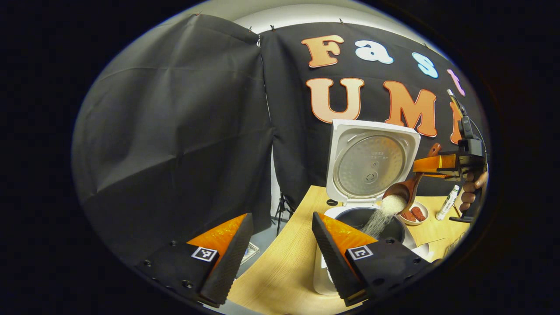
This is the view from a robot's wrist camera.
[request] camera to pixel (238,58) distance pls
(Unit: cm)
[reply] 58.3 centimeters
[request] i need the depth for pixel (353,74)
(Unit: cm)
[reply] 57.8 centimeters
[request] the depth at pixel (280,96) (cm)?
[reply] 86.5 centimeters
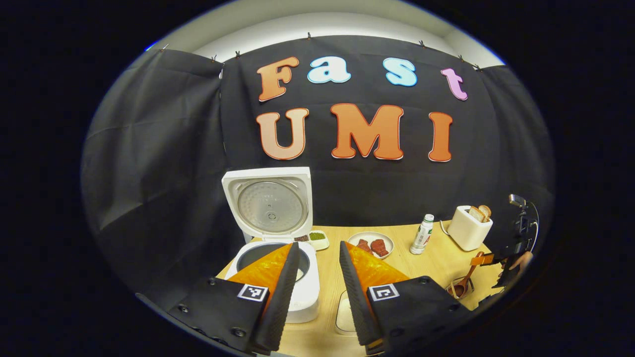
[request] camera to pixel (257,157) distance pls
(Unit: cm)
[reply] 96.0 centimeters
[request] i need the depth for pixel (313,247)
(Unit: cm)
[reply] 65.1 centimeters
[request] the depth at pixel (262,269) (cm)?
[reply] 9.5 centimeters
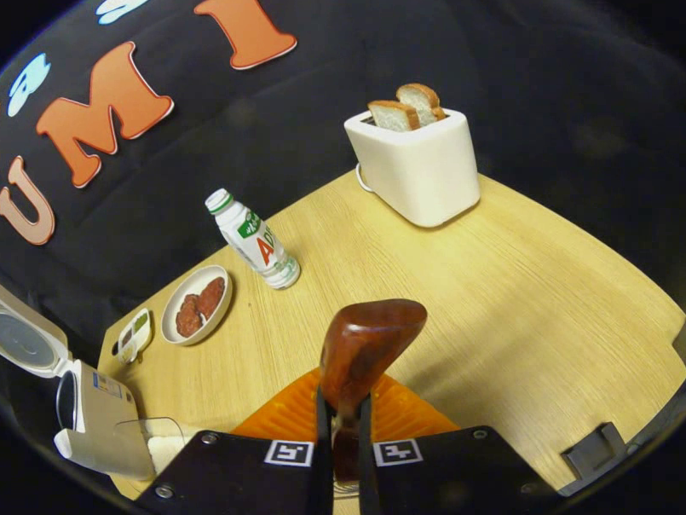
[request] camera to pixel (450,267) distance pls
(Unit: cm)
[reply] 31.6 centimeters
[request] i need the depth for pixel (504,412)
(Unit: cm)
[reply] 17.1 centimeters
[request] the depth at pixel (457,244) (cm)?
[reply] 33.6 centimeters
